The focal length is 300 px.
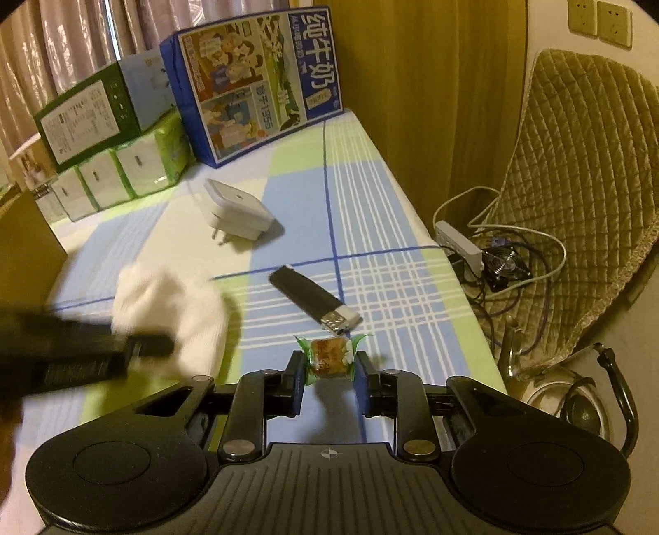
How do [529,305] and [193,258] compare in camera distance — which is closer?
[193,258]

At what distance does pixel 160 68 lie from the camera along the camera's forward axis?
1.222ft

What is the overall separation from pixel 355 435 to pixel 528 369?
299mm

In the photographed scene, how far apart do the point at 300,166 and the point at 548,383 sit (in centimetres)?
42.7

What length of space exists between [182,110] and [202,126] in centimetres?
6.6

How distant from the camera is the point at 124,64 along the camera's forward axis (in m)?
0.274

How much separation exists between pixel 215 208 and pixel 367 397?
211mm

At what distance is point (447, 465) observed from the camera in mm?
52

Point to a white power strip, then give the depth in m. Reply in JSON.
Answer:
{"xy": [459, 243], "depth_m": 0.602}

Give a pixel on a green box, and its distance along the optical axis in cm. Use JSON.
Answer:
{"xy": [95, 115], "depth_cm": 30.4}

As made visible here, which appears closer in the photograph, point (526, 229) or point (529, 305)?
point (526, 229)

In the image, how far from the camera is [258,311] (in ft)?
0.769

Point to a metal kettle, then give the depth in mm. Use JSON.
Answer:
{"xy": [568, 403], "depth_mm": 240}

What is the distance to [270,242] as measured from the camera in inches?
11.35

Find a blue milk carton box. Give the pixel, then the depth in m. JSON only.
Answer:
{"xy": [255, 78], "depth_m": 0.385}

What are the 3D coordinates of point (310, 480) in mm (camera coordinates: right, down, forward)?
(-3, 36, 48)

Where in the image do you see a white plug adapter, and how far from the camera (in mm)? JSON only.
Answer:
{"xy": [237, 210], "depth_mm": 251}

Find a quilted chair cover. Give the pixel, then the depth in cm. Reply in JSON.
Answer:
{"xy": [577, 185], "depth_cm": 42.0}

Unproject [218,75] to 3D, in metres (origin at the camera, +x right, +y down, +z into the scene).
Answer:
(-0.157, -0.299, 0.346)

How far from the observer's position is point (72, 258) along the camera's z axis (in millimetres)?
337

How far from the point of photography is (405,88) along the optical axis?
54.9 cm

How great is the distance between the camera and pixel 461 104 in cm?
58.4

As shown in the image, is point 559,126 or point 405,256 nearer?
point 405,256
